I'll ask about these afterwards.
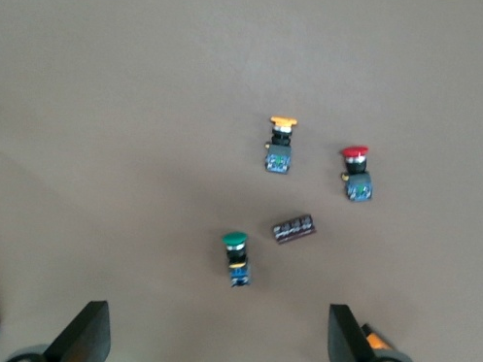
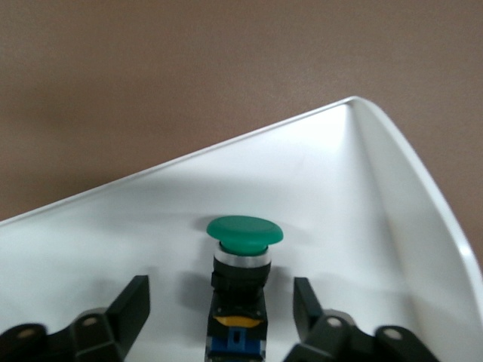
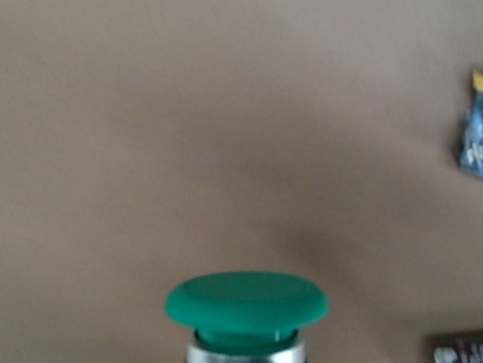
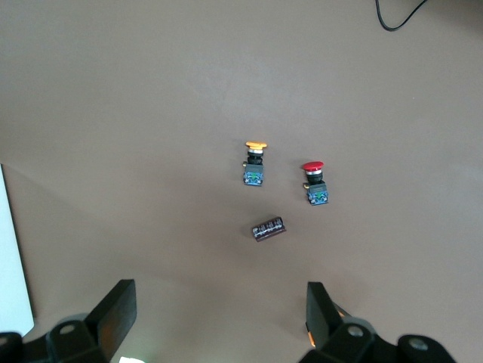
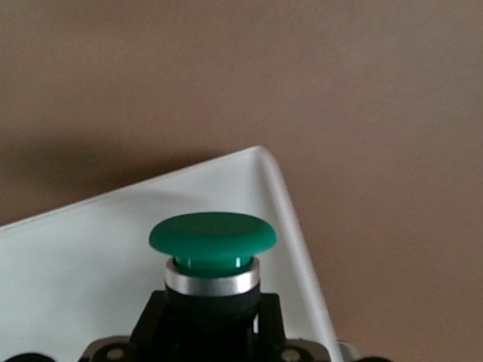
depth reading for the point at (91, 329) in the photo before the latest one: 11 centimeters
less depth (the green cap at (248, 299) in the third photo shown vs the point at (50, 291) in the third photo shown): the green cap at (248, 299) in the third photo shown
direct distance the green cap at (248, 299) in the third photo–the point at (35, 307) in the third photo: 22 centimeters
